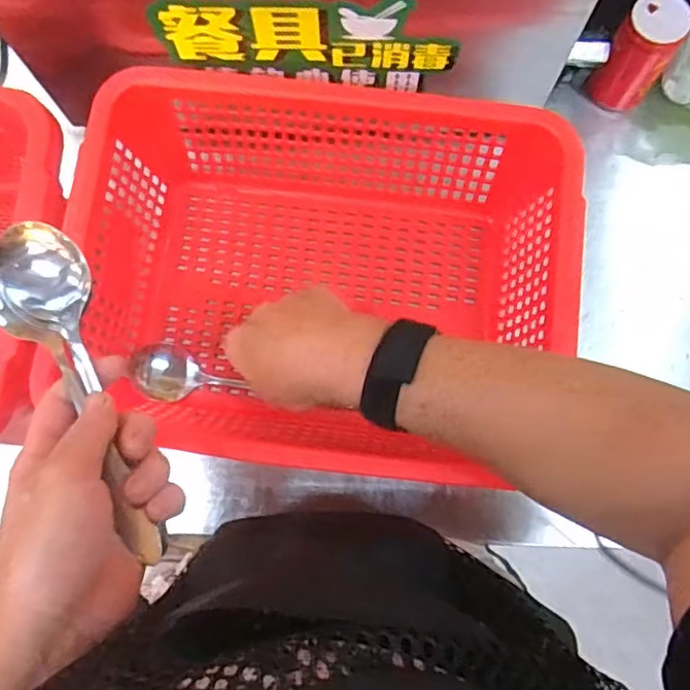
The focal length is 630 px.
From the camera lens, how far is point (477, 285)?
51.2cm

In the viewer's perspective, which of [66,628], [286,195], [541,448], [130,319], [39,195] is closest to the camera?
[66,628]

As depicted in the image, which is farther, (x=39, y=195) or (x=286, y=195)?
(x=286, y=195)

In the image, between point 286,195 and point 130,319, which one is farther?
point 286,195

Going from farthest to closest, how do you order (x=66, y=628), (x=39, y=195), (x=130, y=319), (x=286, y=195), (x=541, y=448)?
(x=286, y=195), (x=130, y=319), (x=39, y=195), (x=541, y=448), (x=66, y=628)

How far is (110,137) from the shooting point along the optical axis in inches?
17.64

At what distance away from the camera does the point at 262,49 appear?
443 mm

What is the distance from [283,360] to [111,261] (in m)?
0.16

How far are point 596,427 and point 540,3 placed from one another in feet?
0.91

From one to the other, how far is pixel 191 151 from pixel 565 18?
0.29m

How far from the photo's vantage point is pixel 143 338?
505 mm

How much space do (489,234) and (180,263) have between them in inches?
10.11

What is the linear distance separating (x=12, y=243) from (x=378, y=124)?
26.8cm

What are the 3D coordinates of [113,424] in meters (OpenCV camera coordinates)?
(-0.120, 0.041, 0.324)

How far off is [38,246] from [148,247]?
0.20 m

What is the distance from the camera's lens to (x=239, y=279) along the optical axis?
525mm

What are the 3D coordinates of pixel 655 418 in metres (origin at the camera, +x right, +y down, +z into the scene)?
(0.136, 0.032, 0.277)

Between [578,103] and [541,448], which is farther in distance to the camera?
[578,103]

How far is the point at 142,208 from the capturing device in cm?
49.5

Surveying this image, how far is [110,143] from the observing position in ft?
1.47

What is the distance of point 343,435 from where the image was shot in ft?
1.46

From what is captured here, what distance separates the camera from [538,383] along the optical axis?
31.2cm

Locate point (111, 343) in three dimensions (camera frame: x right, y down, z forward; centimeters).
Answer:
(-17.1, -0.1, 46.0)
